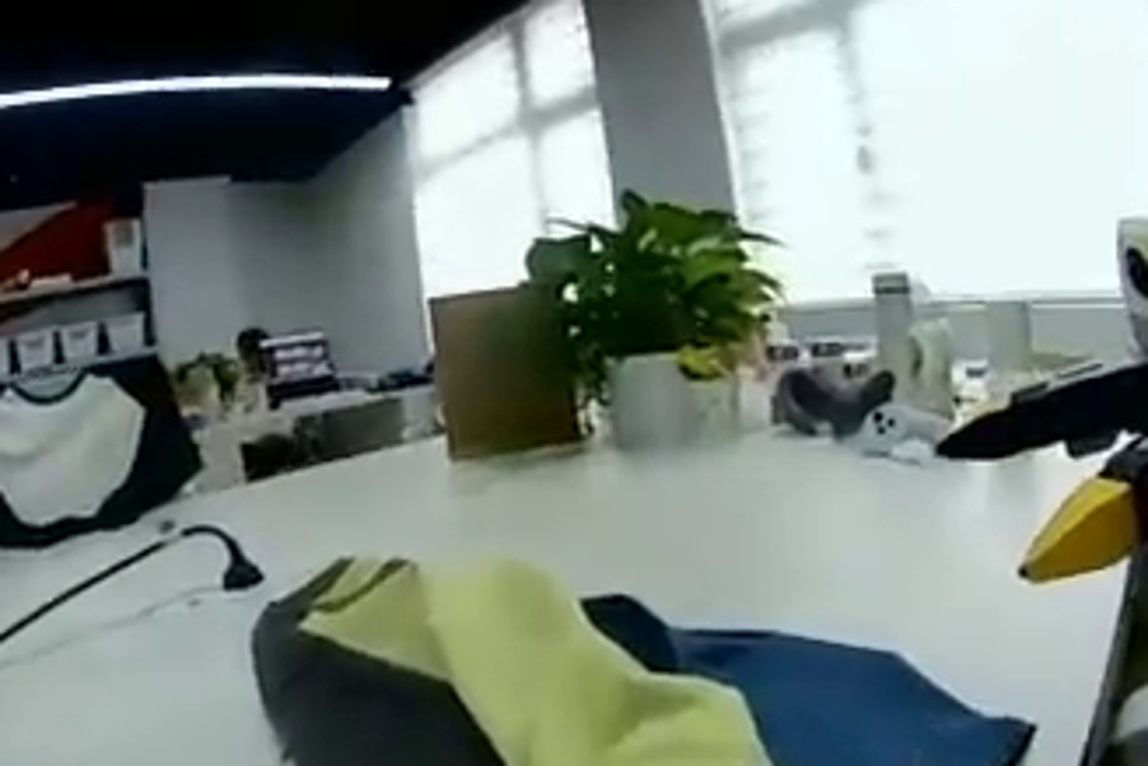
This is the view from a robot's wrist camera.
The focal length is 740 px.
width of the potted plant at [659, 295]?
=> about 30.7 centimetres
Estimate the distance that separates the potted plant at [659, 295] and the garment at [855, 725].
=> about 78.9 centimetres
